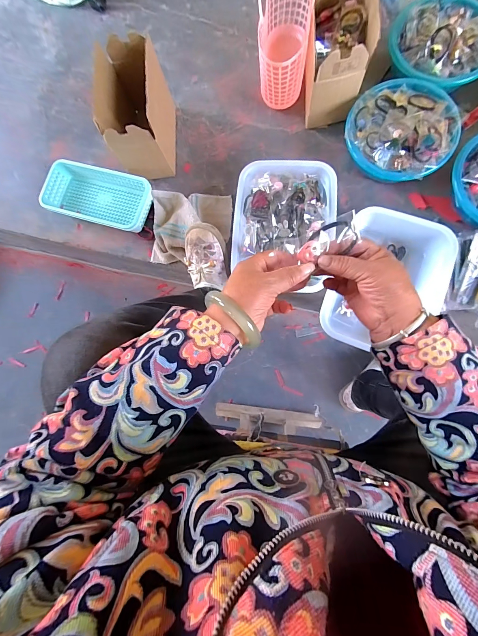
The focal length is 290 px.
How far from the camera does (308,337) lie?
84.4 centimetres

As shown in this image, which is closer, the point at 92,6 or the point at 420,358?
the point at 420,358

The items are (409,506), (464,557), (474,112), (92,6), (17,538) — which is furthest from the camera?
(92,6)

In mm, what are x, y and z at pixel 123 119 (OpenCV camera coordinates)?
(-269, -461, 676)

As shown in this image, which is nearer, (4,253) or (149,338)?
(149,338)

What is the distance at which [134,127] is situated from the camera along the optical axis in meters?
0.567

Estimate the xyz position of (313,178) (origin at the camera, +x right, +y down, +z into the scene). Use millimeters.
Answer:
(162, -302, 629)

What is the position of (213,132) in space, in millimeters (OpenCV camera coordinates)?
(-66, -475, 743)

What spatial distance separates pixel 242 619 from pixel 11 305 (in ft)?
3.626

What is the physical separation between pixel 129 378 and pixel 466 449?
0.328m

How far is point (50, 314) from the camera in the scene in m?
0.925

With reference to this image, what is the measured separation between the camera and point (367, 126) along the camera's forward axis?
62.2 centimetres

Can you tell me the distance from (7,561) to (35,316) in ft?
2.963

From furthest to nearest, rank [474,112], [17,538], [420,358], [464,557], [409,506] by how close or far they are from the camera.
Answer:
1. [474,112]
2. [420,358]
3. [409,506]
4. [17,538]
5. [464,557]

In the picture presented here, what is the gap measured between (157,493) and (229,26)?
42.00 inches

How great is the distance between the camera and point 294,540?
0.163 m

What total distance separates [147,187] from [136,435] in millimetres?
610

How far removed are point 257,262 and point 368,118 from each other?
543mm

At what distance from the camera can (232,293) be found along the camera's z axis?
11.19 inches

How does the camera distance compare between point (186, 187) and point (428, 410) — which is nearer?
point (428, 410)

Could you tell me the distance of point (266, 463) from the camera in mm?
275

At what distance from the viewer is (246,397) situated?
837mm

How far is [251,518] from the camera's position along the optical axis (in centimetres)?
21.7
